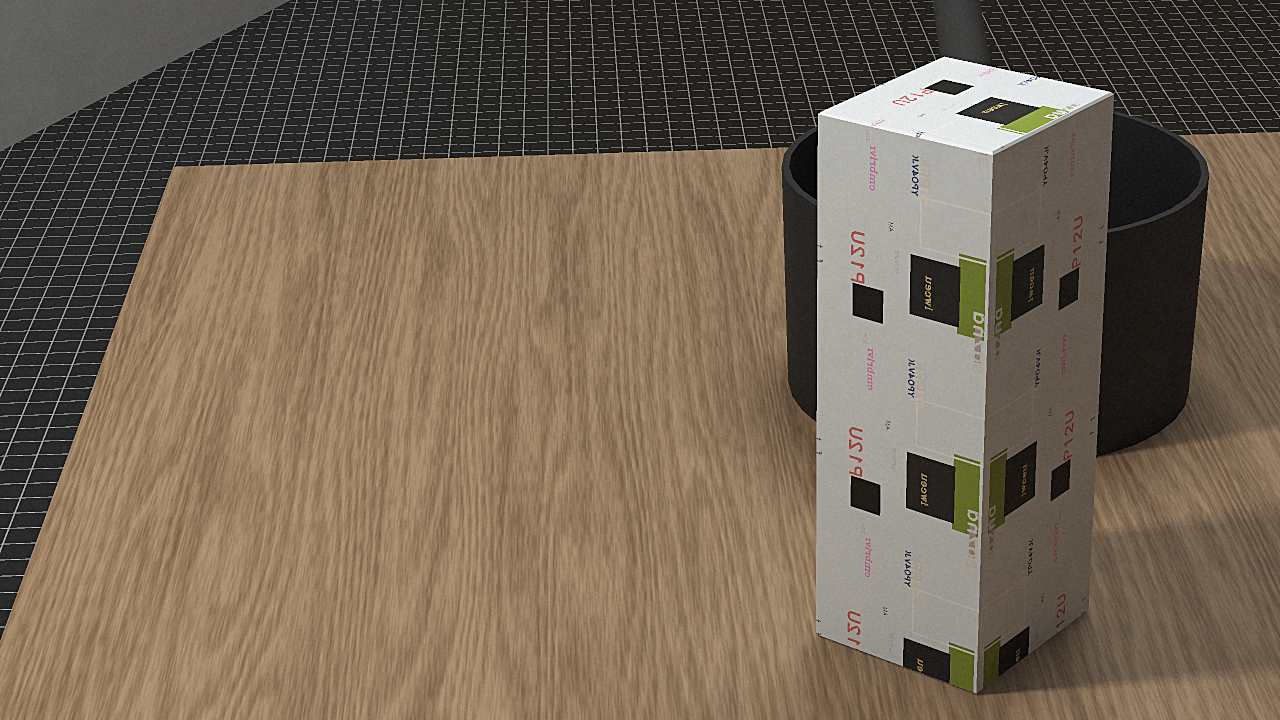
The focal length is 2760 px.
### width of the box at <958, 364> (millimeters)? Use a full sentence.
A gripper closing on the box at <958, 364> needs an opening of about 97 millimeters.

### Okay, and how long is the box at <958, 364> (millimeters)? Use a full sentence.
The overall length of the box at <958, 364> works out to 206 millimeters.

